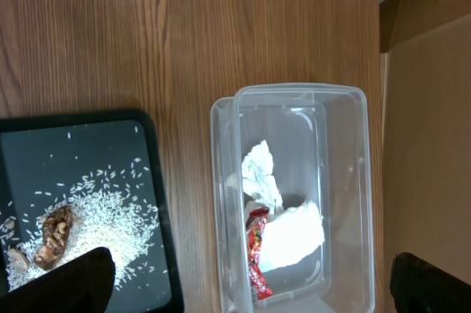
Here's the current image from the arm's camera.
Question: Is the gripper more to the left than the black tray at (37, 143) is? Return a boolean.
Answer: False

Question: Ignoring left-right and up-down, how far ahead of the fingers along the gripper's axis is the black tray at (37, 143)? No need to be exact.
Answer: ~23 centimeters.

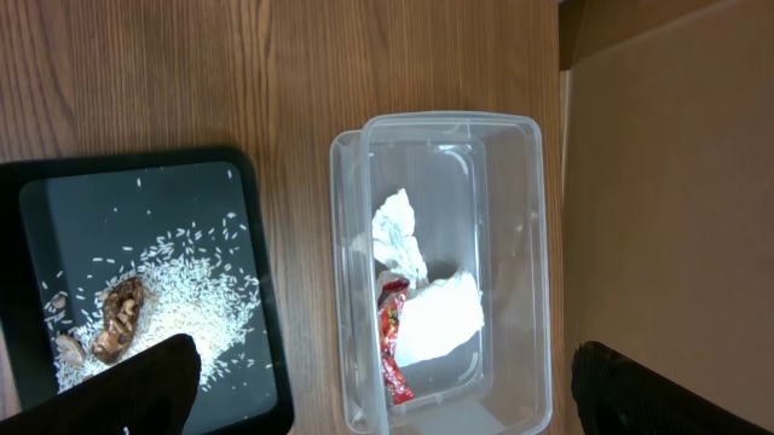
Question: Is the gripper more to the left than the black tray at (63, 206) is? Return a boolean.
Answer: False

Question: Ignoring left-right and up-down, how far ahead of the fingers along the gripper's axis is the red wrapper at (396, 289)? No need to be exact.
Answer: ~24 centimeters.

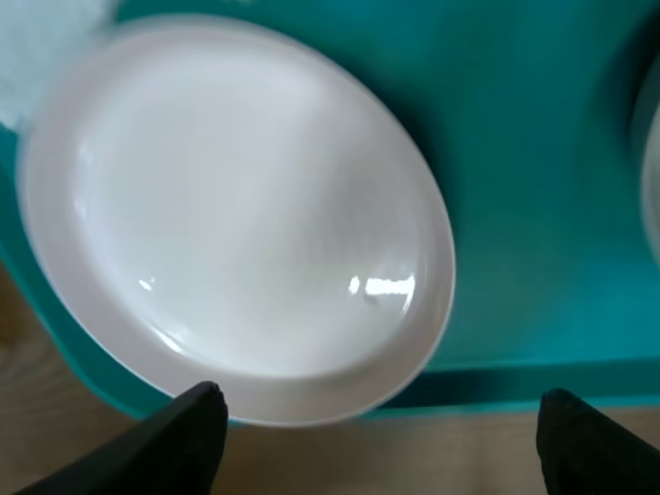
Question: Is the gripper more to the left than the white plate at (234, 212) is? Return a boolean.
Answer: False

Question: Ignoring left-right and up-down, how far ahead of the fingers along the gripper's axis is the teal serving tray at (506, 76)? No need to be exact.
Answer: ~10 centimeters.

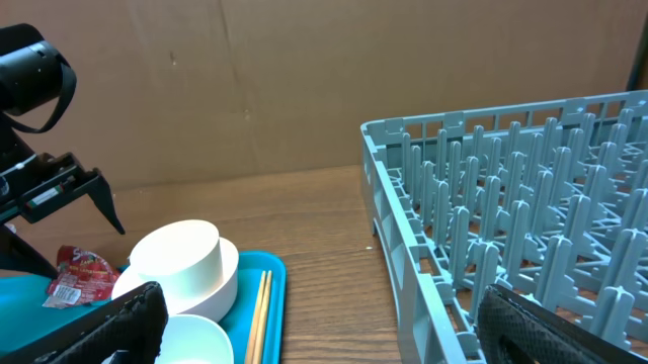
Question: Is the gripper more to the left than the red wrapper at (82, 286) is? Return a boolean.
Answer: False

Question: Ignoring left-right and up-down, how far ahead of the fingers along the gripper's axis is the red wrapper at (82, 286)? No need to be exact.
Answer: ~21 centimeters.

